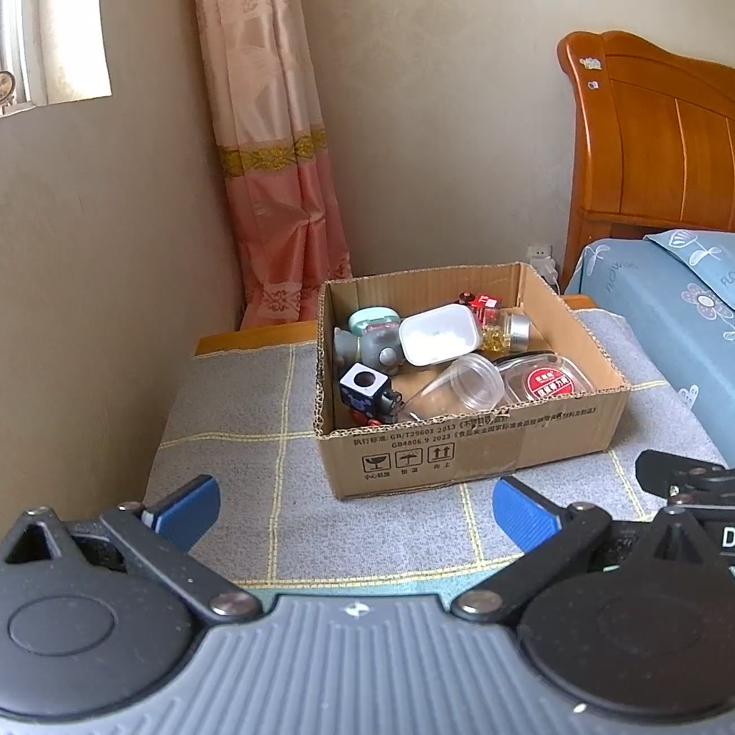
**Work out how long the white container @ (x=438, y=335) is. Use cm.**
approximately 6.8 cm

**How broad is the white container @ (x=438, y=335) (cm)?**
approximately 4.5 cm

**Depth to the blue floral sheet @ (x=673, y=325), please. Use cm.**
approximately 67.5 cm

